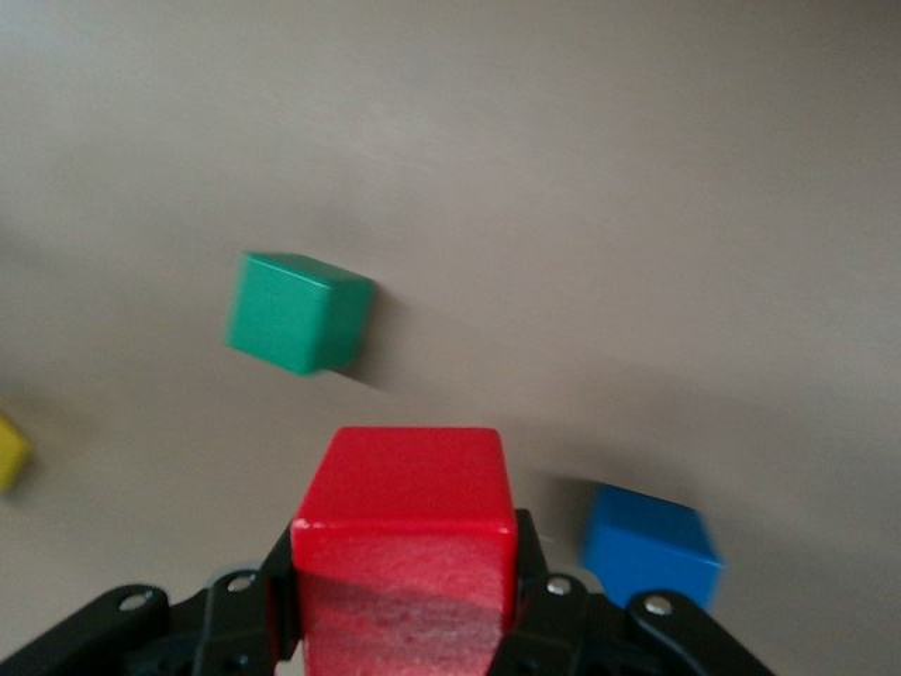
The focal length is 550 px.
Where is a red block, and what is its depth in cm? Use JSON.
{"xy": [404, 524], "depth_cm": 12.2}
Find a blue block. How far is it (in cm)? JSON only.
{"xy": [645, 542], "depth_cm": 22.5}
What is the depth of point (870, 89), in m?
0.224
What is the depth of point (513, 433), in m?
0.284
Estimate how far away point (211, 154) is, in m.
0.313
